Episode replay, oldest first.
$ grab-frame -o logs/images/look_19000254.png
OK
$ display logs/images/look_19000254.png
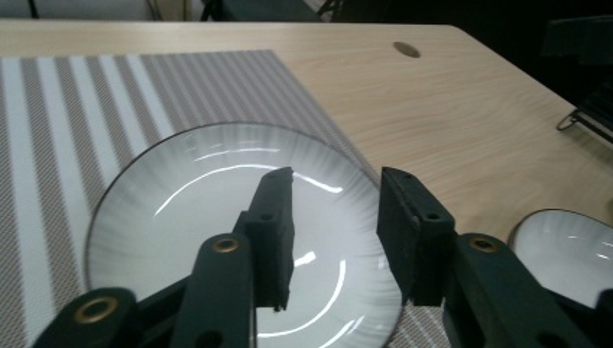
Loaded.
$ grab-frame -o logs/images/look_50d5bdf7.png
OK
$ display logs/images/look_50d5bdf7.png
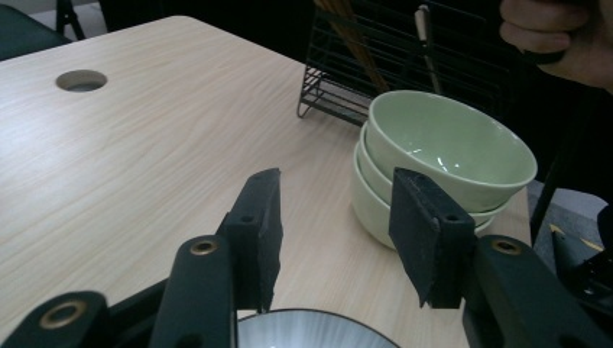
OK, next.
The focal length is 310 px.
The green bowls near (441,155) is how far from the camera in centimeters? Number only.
28.9
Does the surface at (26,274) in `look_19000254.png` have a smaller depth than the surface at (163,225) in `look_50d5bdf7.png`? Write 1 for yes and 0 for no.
1
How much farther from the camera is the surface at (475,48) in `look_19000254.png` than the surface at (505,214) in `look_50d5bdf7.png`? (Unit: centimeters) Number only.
26.6
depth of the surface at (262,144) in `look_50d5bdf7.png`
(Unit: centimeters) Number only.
34.3
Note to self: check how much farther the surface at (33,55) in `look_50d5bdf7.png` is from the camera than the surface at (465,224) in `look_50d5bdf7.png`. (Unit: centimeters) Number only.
30.4
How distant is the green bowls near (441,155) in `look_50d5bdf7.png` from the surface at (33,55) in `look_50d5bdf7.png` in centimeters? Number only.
47.7
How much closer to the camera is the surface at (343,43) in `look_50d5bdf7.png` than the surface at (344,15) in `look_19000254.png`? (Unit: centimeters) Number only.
122.2
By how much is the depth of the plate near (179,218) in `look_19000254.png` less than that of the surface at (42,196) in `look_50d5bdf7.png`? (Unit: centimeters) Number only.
4.4
